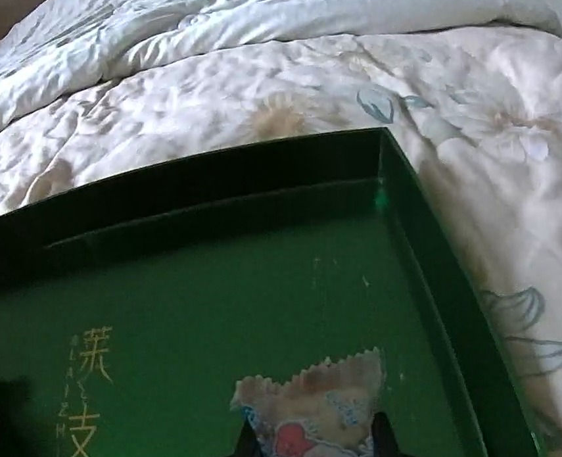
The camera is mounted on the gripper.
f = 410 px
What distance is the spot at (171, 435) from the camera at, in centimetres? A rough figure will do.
13
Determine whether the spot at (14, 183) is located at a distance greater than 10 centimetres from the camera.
yes
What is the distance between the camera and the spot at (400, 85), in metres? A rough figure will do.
0.33
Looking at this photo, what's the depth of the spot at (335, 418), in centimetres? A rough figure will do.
10
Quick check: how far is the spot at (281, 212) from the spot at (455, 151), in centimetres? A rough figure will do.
11
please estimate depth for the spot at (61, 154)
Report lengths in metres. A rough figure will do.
0.33
